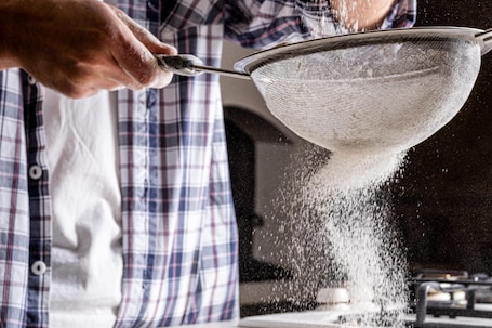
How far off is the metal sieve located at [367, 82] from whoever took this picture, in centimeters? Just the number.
95.8
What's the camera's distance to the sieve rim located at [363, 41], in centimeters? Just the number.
91.5
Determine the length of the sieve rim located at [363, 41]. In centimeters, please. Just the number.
20.8
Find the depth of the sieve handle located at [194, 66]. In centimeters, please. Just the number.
87.8
